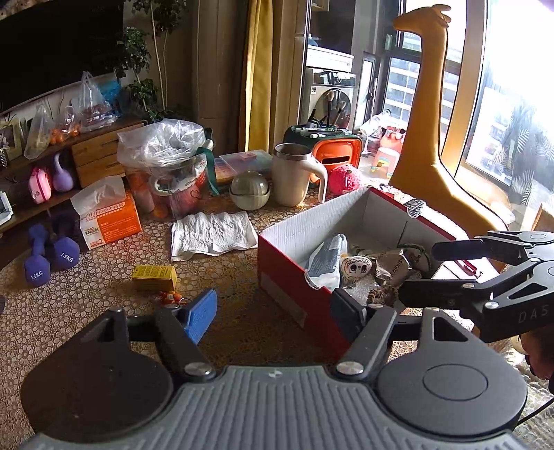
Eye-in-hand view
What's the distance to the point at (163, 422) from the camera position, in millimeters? 39 millimeters
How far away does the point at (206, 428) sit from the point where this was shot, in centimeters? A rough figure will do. 4 centimeters
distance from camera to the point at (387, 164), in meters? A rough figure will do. 2.12 meters
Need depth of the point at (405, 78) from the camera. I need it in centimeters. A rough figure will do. 226 centimeters
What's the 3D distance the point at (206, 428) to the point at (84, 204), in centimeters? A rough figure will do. 56 centimeters
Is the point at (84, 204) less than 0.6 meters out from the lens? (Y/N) Y
